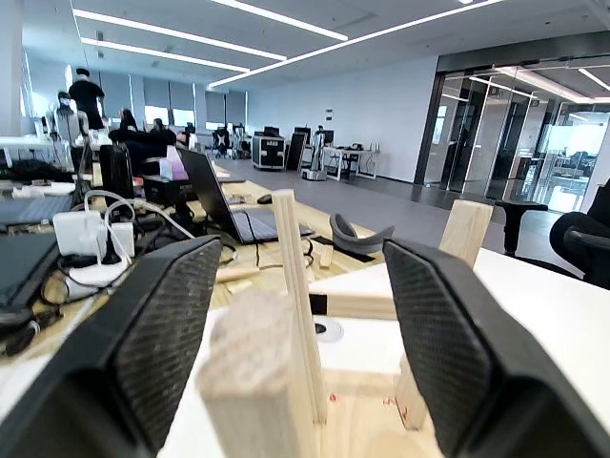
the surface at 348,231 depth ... 75.9 centimeters
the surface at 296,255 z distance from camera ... 19.0 centimeters
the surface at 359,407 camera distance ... 25.8 centimeters
